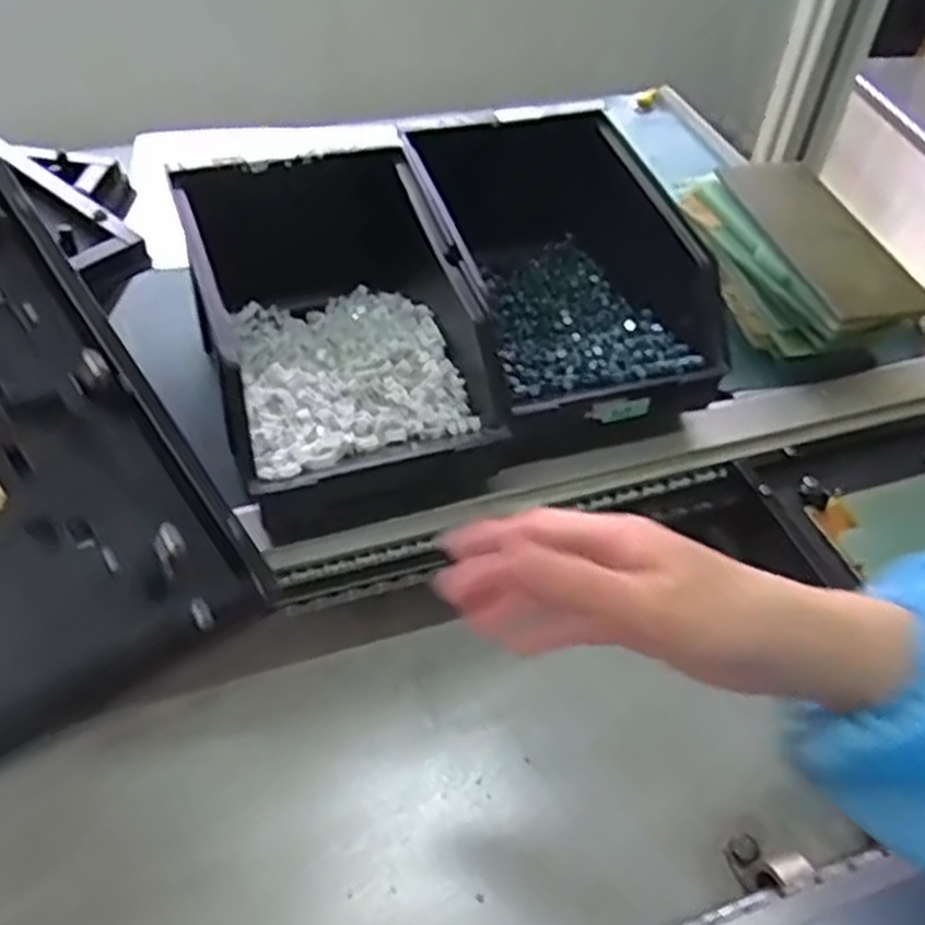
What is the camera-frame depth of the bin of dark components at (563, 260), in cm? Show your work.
Edges: (483, 121), (599, 442)
True size across the view ≈ 23.0 cm
Size in the image = √((599 − 483)² + (442 − 121)²) = 341 px
Focal length ≈ 860 px
Distance = focal length × true size / size in the image = 860 × 23.0 / 341 = 58.0 cm
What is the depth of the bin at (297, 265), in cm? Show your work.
Edges: (276, 144), (366, 522)
True size across the view ≈ 24.4 cm
Size in the image = √((366 − 276)² + (522 − 144)²) = 389 px
Distance = focal length × true size / size in the image = 860 × 24.4 / 389 = 53.9 cm
